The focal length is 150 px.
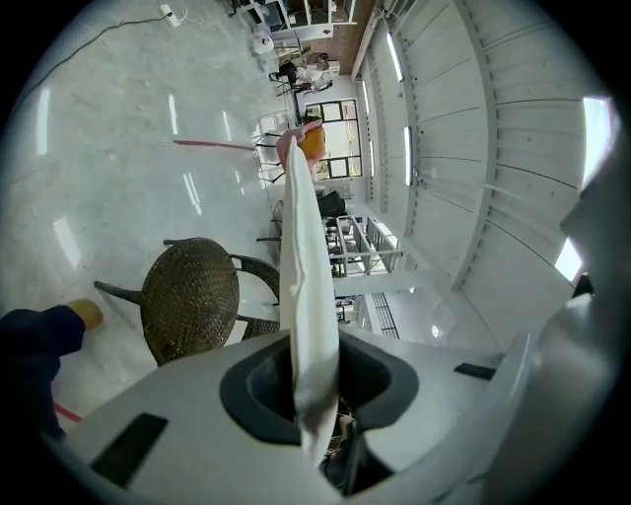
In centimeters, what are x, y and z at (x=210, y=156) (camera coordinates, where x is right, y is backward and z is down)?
(-70.7, -79.4, -64.2)

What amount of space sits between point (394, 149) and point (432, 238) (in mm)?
2525

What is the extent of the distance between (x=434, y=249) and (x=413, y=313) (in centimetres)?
505.9

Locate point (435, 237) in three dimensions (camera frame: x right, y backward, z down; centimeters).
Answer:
(221.9, -229.5, -24.2)

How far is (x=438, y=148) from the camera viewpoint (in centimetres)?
172.3

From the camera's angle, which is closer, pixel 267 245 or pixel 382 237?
pixel 267 245

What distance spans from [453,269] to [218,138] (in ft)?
10.947

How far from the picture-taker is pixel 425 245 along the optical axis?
8.630 ft

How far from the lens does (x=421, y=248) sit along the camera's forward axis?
2706 mm

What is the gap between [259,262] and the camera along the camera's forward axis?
1.829ft

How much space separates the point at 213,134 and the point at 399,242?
3657 millimetres

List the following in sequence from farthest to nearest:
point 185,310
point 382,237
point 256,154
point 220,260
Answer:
1. point 382,237
2. point 256,154
3. point 220,260
4. point 185,310

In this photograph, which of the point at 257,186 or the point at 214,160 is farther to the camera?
the point at 257,186

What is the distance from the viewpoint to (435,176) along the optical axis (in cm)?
176.2

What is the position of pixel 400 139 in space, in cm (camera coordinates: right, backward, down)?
(206.3, -278.0, -265.2)

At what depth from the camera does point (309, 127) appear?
158.6 centimetres

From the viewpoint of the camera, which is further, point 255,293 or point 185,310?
point 255,293

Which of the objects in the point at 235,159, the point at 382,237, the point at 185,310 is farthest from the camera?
the point at 382,237

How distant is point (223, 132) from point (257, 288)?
1.409m

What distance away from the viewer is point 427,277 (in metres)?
2.072

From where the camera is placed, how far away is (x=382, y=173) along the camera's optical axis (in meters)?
3.924

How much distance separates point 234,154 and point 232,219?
1.949 feet

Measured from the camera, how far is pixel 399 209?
3561mm
